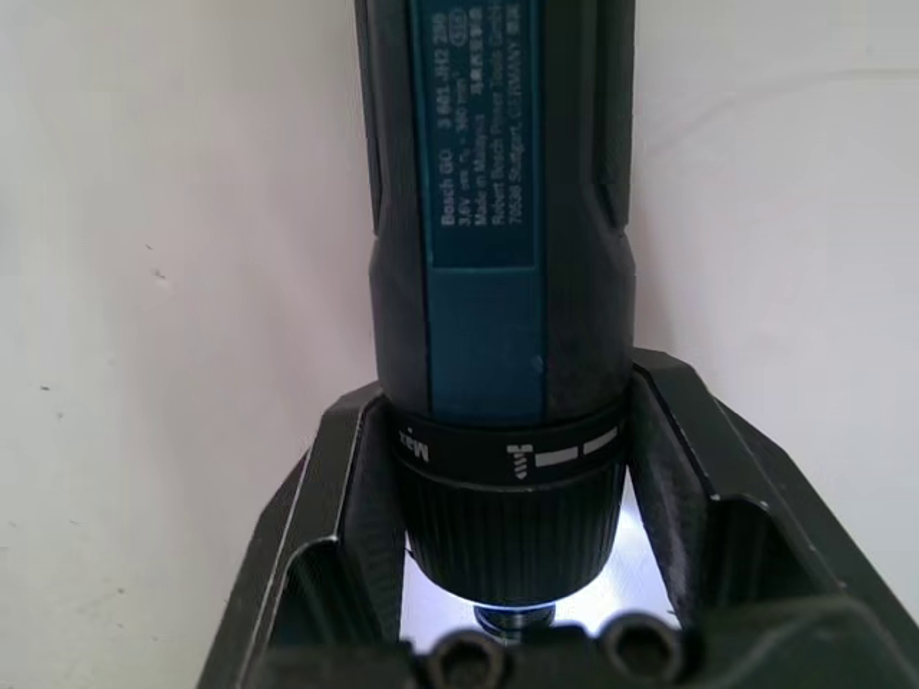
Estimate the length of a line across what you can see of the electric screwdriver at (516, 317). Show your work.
Actual size ≈ 3.4 cm
Endpoints: (374, 317), (632, 317)
Apparent size = 632 - 374 = 258 px
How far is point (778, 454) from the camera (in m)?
0.065
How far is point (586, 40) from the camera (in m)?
0.062
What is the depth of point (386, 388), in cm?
8.0
